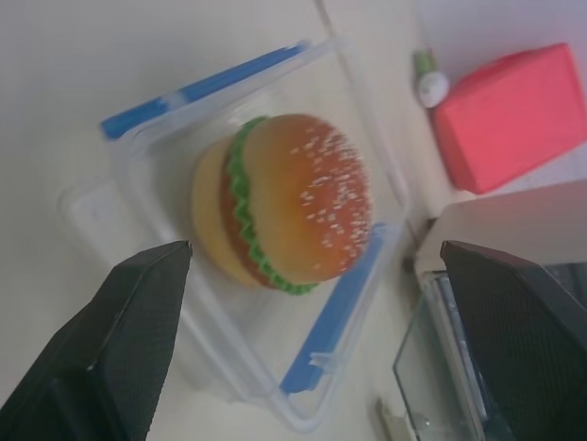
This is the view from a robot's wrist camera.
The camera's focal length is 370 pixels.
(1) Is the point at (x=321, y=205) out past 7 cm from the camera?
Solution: Yes
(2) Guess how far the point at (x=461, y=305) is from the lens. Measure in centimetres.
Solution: 9.1 cm
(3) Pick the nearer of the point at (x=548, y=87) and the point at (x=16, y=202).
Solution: The point at (x=16, y=202)
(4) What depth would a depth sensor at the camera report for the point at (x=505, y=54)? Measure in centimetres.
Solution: 51.9 cm
